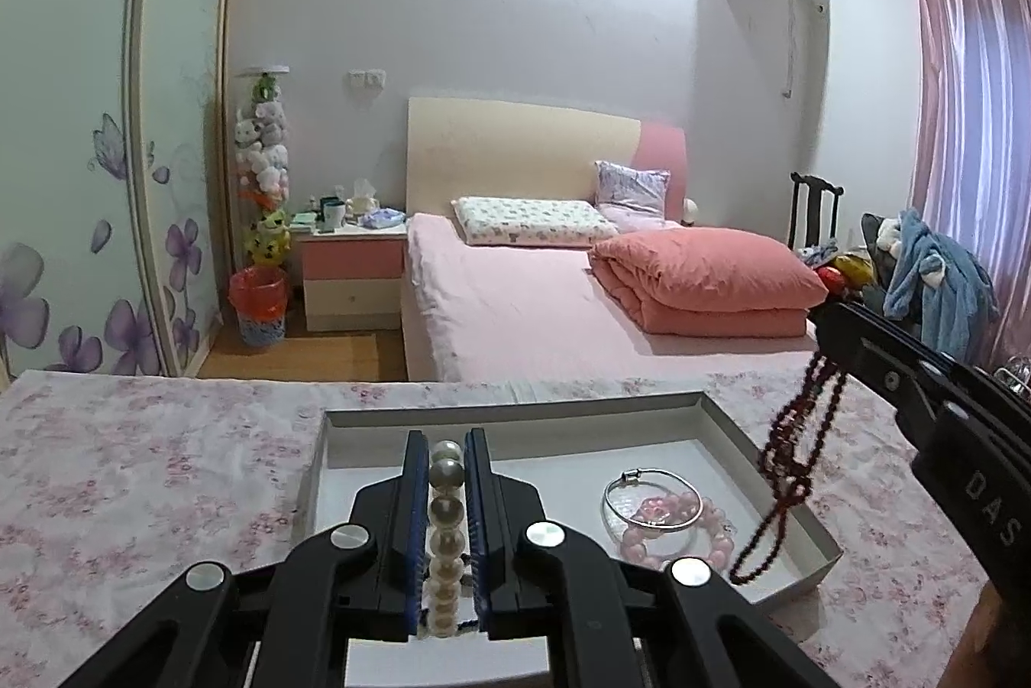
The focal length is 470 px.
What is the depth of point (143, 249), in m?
1.277
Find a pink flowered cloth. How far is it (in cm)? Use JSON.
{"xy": [88, 486], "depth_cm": 26.3}
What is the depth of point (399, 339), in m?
2.037
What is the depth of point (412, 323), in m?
1.594
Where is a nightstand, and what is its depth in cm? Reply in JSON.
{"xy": [352, 266], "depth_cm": 194.3}
